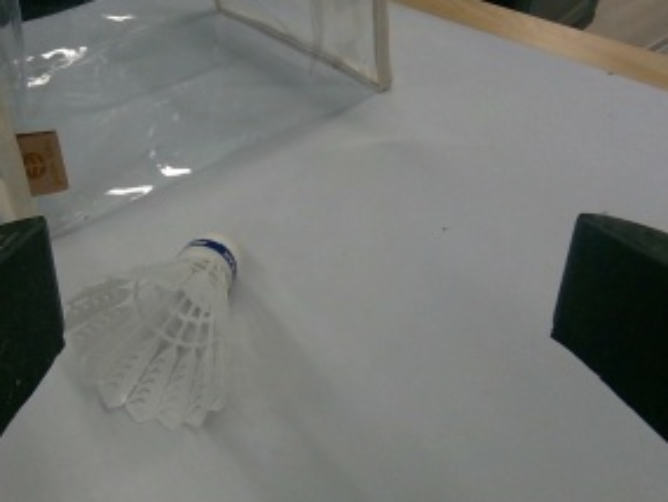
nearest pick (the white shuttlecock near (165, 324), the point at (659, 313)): The point at (659, 313).
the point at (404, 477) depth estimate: 173 millimeters.
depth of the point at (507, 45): 393 millimeters.
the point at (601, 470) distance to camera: 179 millimeters.
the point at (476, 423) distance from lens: 188 millimeters.
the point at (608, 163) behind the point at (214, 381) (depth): 102 millimeters.
